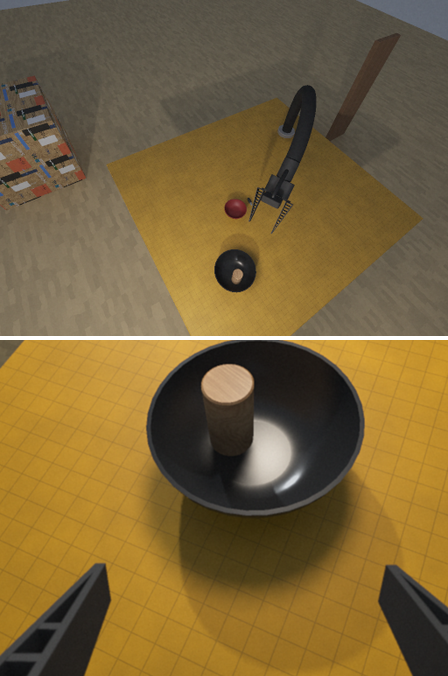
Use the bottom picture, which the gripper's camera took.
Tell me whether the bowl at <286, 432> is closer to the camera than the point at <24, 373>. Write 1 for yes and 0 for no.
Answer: 1
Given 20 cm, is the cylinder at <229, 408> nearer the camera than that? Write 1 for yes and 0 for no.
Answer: 0
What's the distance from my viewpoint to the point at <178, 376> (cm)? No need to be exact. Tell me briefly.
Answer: The camera is separated from the point at <178, 376> by 29 cm.
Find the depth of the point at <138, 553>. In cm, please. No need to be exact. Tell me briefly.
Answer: From where the picture was taken, the point at <138, 553> is about 28 cm away.
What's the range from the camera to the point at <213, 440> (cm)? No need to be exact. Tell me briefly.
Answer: In this image, the depth of the point at <213, 440> is roughly 30 cm.
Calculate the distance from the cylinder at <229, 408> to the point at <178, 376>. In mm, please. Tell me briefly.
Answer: The distance of the cylinder at <229, 408> from the point at <178, 376> is about 63 mm.
